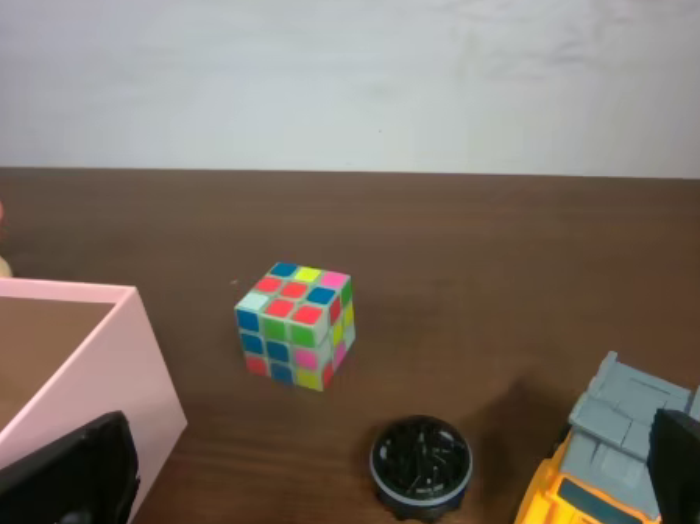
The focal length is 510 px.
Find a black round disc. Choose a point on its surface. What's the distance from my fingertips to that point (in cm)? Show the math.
Where the fingertips would meet: at (377, 441), depth ~ 9.5 cm
Black round disc: at (420, 462), depth ~ 25.4 cm
Ahead = object depth - fingertip depth = 25.4 - 9.5 = 15.9 cm
Right of the fingertips ~ 2.1 cm
Down from the fingertips ~ 6.9 cm
Distance = sqrt(ahead**2 + right**2 + down**2) = sqrt(15.9**2 + 2.1**2 + 6.9**2) = 17.5 cm
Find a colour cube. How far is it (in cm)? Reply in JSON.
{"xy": [295, 323], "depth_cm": 30.1}
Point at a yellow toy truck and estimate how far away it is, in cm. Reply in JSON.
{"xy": [604, 470], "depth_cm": 19.7}
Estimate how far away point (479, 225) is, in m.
0.507
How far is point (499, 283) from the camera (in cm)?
42.2
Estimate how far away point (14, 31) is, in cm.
58.5
